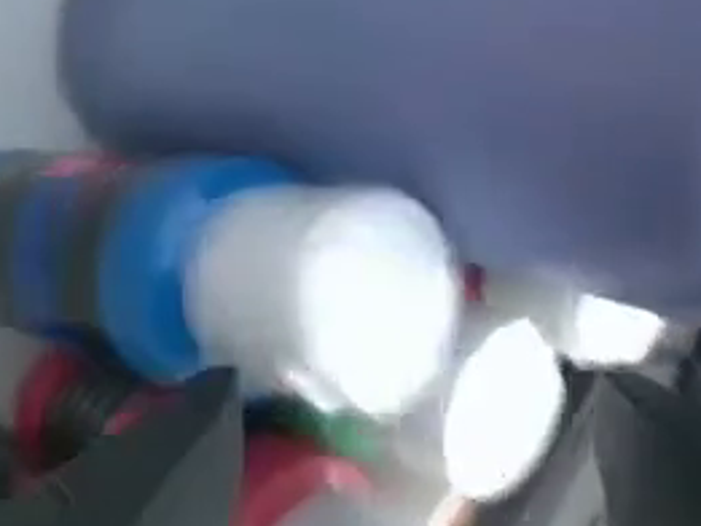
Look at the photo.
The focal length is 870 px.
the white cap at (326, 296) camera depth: 100 mm
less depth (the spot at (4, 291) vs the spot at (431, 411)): the spot at (431, 411)
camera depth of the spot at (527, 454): 134 mm
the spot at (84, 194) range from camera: 128 mm
